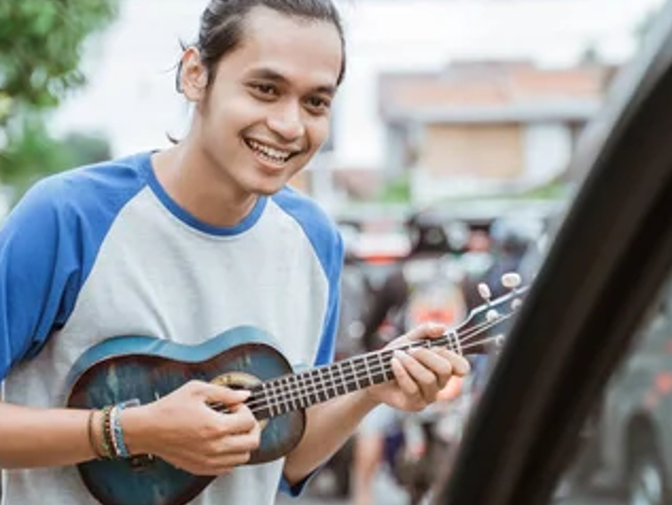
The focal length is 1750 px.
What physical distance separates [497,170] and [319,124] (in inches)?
2126

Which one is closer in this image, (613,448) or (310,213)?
(613,448)

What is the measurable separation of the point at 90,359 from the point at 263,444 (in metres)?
0.26

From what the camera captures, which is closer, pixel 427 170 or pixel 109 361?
pixel 109 361

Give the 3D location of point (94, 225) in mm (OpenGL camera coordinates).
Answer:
(-305, 33, -2225)

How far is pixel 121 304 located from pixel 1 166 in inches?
984

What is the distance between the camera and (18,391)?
2.30 m

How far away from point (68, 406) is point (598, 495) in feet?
3.95

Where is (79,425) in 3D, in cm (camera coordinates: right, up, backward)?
(-32, -22, -219)

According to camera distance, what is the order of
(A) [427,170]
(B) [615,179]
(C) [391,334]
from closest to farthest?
(B) [615,179], (C) [391,334], (A) [427,170]

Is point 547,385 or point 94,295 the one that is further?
point 94,295

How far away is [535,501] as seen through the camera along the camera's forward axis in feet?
3.82

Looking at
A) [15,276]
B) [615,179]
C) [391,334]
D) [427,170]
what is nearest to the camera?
[615,179]

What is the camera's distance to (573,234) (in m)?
1.09

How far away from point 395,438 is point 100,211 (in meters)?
8.50

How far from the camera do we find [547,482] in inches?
45.6

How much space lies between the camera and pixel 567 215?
1.09m

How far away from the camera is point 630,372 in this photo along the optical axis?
1154mm

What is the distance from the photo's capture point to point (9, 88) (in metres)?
8.65

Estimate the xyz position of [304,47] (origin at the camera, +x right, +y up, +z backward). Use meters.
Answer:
(-0.04, 0.26, -2.25)

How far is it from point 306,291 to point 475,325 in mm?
272

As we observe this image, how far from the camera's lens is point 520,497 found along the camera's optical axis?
1.16 metres

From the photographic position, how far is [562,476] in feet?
3.81
